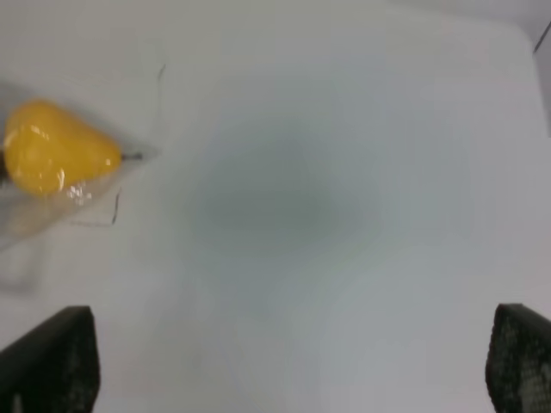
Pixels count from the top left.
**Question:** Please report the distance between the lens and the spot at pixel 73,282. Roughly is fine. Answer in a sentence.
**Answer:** From the lens, the spot at pixel 73,282 is about 42 cm away.

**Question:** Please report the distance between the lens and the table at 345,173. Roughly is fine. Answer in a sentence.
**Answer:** From the lens, the table at 345,173 is about 52 cm away.

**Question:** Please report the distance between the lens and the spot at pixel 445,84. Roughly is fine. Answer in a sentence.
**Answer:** From the lens, the spot at pixel 445,84 is about 61 cm away.

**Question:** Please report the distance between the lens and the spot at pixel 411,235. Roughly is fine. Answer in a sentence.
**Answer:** From the lens, the spot at pixel 411,235 is about 49 cm away.

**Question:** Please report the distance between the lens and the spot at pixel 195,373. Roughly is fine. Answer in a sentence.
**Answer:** From the lens, the spot at pixel 195,373 is about 39 cm away.

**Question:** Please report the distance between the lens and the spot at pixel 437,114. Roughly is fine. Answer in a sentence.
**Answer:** From the lens, the spot at pixel 437,114 is about 58 cm away.

